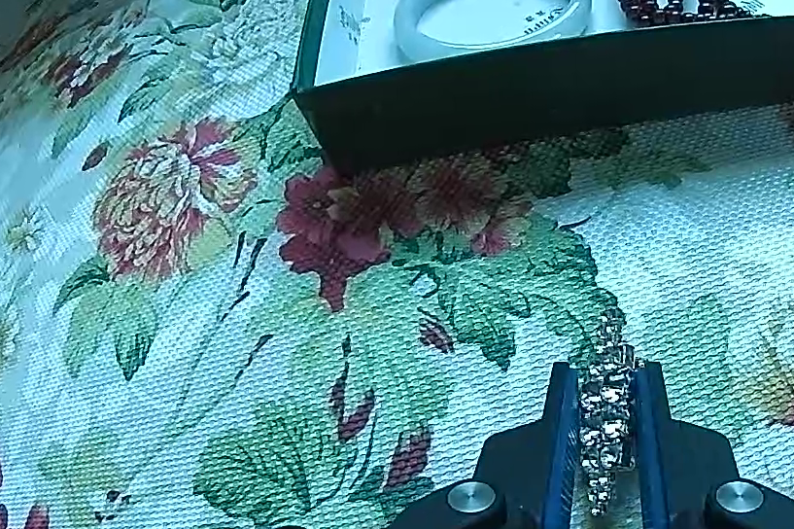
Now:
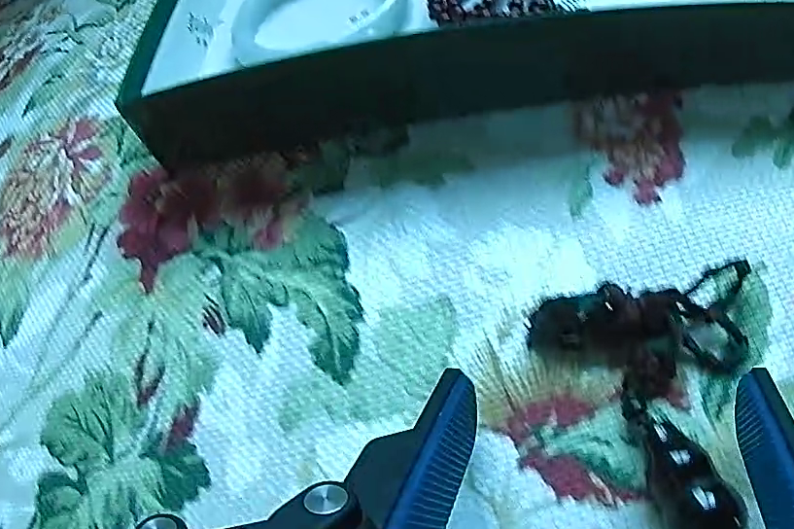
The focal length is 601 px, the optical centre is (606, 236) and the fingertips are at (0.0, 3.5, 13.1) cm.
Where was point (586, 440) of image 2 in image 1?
out of view
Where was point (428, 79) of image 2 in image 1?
[639, 78]
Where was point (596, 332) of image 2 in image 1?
out of view
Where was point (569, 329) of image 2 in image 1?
out of view
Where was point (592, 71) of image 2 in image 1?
[792, 74]
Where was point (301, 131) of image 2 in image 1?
[503, 131]
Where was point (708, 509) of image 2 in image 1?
out of view
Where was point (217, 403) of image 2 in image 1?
[456, 428]
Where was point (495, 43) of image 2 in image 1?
[702, 44]
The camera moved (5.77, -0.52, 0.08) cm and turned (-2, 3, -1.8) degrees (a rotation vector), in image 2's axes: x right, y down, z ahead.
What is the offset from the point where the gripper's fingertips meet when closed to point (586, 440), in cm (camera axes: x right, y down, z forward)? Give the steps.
In image 1: out of view, so can't triangulate
Depth ≈ 13.0 cm
Right of the camera ≈ -0.4 cm
Down from the camera ≈ 4.6 cm
Offset = (right, down, depth) - fingertips = (-0.4, 4.6, 13.0) - (0.0, 3.5, 13.1) = (-0.4, 1.1, -0.1) cm
Would closing now pinch that exact spot? maybe
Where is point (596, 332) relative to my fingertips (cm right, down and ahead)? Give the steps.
In image 1: out of view, so can't triangulate
Depth ≈ 13.7 cm
Right of the camera = (x - centre x) * depth / focal length = (596 - 606) * 13.7 / 601 = -0.2 cm
Down from the camera = (y - centre y) * depth / focal length = (332 - 236) * 13.7 / 601 = 2.2 cm
Offset = (right, down, depth) - fingertips = (-0.2, 2.2, 13.7) - (0.0, 3.5, 13.1) = (-0.2, -1.3, 0.6) cm
Would closing now pinch that exact spot? maybe
